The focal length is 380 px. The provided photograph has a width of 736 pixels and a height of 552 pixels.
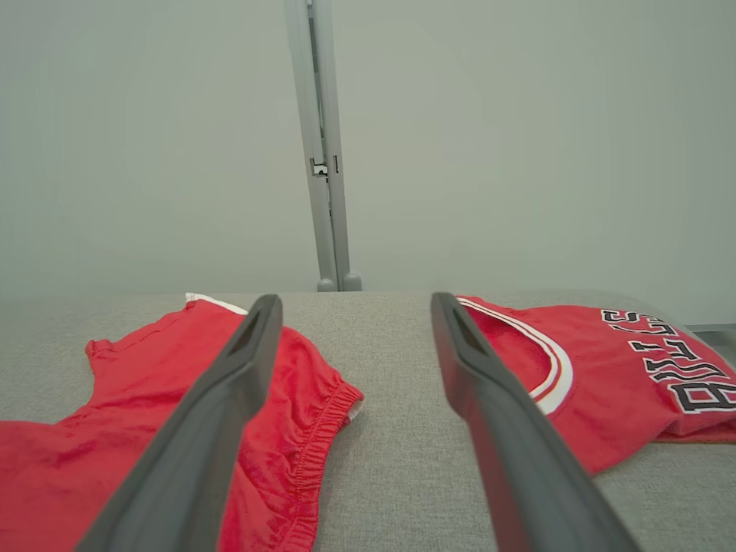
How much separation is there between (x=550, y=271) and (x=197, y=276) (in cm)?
77.2

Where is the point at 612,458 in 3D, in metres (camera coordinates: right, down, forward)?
(0.156, 0.117, 0.246)

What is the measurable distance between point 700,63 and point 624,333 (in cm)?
63.5

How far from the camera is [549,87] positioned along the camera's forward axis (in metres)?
0.67

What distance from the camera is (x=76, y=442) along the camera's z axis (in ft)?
0.84

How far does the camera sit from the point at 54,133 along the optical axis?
691 mm

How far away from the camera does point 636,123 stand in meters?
0.70

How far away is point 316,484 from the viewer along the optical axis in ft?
0.72

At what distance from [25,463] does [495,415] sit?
33.9 centimetres

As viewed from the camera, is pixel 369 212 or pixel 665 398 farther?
pixel 369 212

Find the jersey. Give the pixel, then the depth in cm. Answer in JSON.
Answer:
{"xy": [619, 399], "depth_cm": 27.3}

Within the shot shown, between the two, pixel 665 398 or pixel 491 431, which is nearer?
pixel 491 431

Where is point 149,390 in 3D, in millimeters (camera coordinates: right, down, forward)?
(-184, 97, 302)

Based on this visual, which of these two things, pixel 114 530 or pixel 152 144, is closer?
pixel 114 530

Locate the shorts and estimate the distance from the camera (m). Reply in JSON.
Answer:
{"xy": [82, 414], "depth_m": 0.283}

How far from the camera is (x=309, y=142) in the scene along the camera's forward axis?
0.70 m

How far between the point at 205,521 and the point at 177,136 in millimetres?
787

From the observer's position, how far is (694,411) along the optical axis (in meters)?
0.27

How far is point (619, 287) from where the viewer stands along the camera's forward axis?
84.0cm
